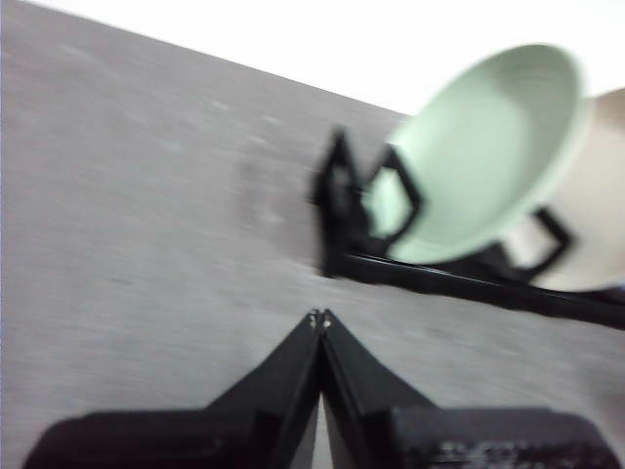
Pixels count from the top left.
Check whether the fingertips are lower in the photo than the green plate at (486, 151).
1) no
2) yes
2)
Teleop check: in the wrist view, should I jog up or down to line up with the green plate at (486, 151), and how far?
up: 0.3 inches
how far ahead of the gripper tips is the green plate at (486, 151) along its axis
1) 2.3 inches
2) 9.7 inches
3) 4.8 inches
2)
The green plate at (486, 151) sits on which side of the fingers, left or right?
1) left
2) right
2)
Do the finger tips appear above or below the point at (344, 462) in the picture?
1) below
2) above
2)
